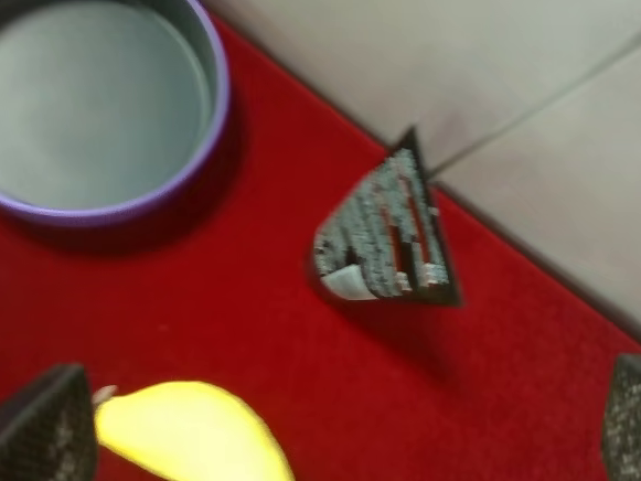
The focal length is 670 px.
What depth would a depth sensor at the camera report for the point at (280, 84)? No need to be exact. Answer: 40 cm
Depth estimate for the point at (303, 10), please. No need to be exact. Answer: 36 cm
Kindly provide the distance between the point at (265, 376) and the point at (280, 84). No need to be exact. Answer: 17 cm
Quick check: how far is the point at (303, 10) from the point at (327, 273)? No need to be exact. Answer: 14 cm
